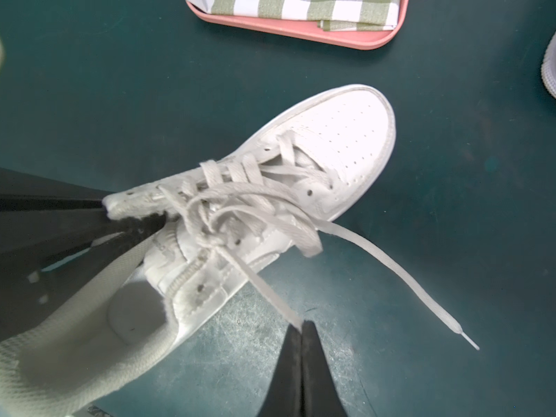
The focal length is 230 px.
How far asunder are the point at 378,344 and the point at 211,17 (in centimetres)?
33.1

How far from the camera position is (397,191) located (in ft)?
0.69

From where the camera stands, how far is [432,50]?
0.22 meters

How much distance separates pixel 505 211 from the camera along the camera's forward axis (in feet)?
0.64

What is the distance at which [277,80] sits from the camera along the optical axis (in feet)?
0.78

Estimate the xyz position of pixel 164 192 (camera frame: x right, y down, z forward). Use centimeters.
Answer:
(-6.2, -0.8, 13.4)

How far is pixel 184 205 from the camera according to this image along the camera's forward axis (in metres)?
0.13

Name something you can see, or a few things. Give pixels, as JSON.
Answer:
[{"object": "flat off-white lace", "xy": [264, 285]}, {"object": "pale insole", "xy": [134, 317]}]

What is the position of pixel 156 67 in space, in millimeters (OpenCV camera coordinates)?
(-130, -142, 260)

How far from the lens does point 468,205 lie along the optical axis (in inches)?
7.87

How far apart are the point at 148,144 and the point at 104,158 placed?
5.0 centimetres

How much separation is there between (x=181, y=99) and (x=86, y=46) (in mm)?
133

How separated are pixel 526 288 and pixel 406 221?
0.11m

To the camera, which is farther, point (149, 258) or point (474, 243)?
point (474, 243)

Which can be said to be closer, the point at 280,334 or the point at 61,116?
the point at 280,334

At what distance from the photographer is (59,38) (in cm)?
28.2

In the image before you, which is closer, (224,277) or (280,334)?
(224,277)

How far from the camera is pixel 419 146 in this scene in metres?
0.21
